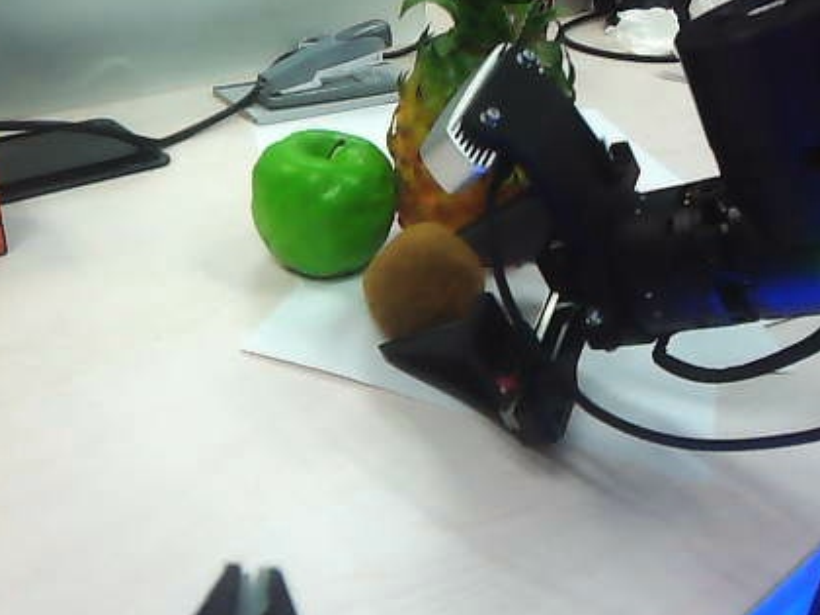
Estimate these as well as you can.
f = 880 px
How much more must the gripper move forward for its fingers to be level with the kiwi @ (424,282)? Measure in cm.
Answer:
27.6
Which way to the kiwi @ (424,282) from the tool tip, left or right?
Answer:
right
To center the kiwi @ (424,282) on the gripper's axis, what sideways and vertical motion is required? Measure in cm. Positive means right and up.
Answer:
[4.6, -13.8]
